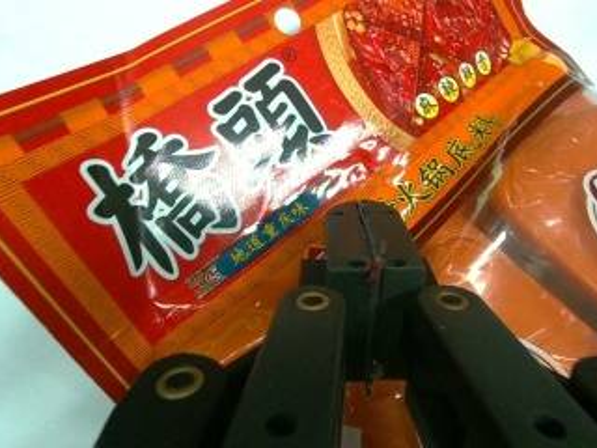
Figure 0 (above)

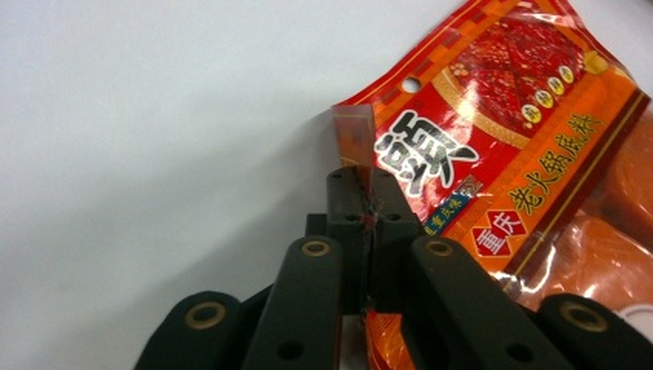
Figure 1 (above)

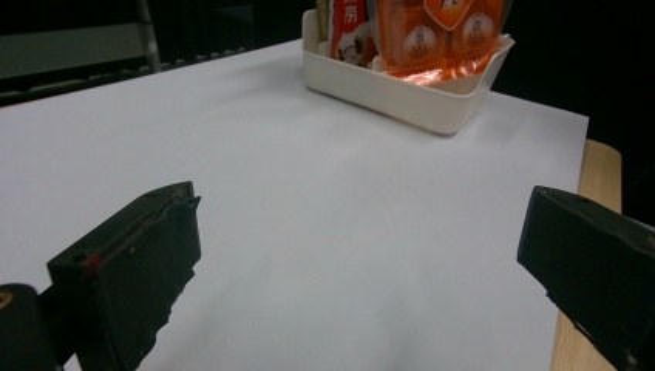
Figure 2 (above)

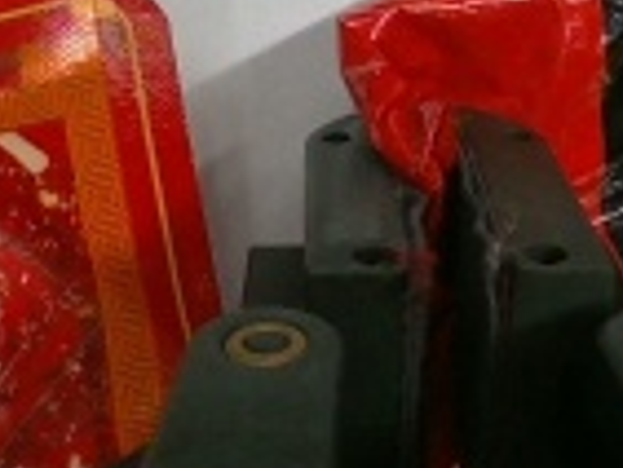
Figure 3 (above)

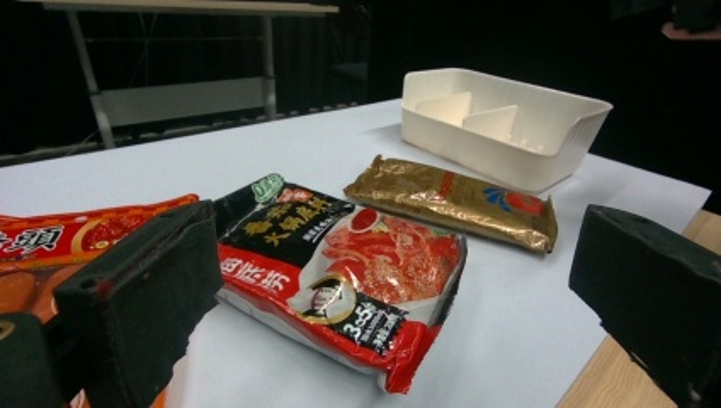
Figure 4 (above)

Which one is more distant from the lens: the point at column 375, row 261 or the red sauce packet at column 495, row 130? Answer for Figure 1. the red sauce packet at column 495, row 130
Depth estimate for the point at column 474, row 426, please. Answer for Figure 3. 3.2 in
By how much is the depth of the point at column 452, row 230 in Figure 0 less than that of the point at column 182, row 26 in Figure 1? 1.5 in
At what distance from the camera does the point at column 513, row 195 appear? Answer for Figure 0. 4.2 in
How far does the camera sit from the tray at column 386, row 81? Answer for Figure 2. 14.7 in
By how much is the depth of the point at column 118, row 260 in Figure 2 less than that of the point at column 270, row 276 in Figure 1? 1.8 in
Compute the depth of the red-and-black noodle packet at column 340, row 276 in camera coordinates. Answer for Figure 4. 8.8 in
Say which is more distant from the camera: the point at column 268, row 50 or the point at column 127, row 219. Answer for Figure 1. the point at column 268, row 50
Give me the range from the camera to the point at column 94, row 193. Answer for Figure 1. 4.2 in
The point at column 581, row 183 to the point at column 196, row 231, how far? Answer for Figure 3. 1.7 in
